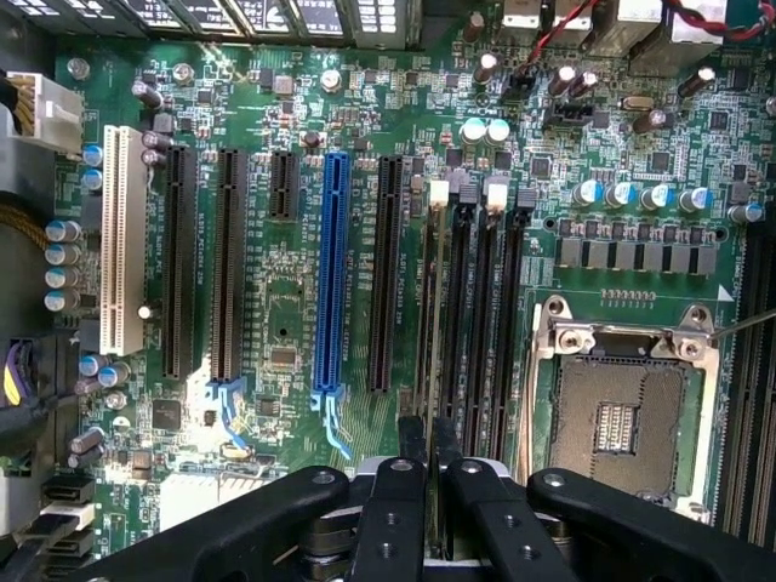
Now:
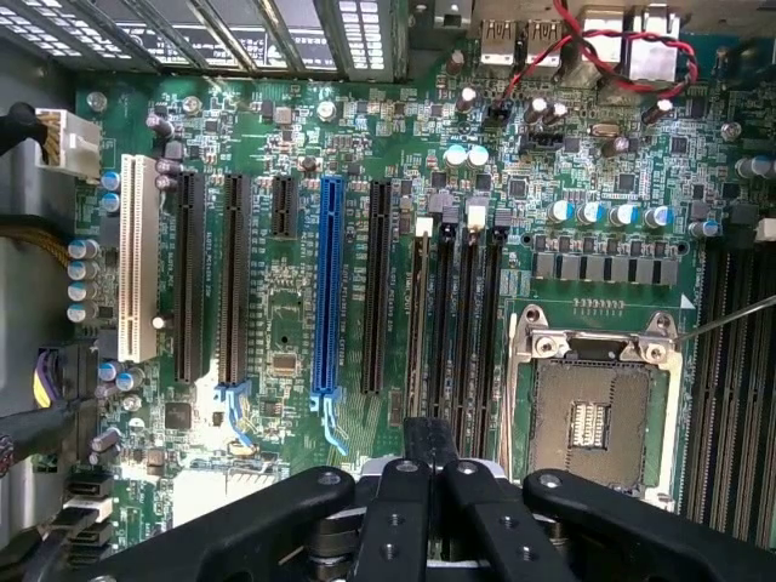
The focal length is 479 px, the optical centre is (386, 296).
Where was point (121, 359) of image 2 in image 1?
[104, 352]
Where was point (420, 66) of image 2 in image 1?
[433, 35]
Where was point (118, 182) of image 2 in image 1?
[100, 157]
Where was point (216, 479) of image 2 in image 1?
[207, 484]
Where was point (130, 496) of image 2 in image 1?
[114, 502]
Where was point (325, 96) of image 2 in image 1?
[330, 64]
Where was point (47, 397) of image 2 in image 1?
[18, 393]
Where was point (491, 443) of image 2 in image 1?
[509, 446]
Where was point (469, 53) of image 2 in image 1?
[489, 18]
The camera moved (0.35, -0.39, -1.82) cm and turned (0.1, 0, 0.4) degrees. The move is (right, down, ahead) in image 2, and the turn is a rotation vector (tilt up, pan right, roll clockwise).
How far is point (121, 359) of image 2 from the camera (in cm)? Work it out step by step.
Match in image 1: (104, 352)
Lens distortion: small
Corrected for the turn = (104, 352) rotated by (-0.1, 0, -0.4) degrees = (104, 355)
Disparity in x = 104 - 121 = -17 px
Pixels from centre = 104 - 386 = -282 px
Depth = (focal length × move right - pixels from centre × move ahead) / disparity = (479 × 0.35 - (-282) × (-1.82)) / (-17) = (167.65 - 513.24) / (-17) = -345.59 / (-17) = 20.3 cm
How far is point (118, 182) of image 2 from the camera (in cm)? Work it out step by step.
Match in image 1: (100, 157)
Lens distortion: small
Corrected for the turn = (100, 157) rotated by (-0.1, 0, -0.4) degrees = (99, 160)
Disparity in y = 160 - 182 = -22 px
Pixels from centre = 160 - 296 = -136 px
Depth = (focal length × move down - pixels from centre × move ahead) / disparity = (479 × (-0.39) - (-136) × (-1.82)) / (-22) = (-186.81 - 247.52) / (-22) = -434.33 / (-22) = 19.7 cm
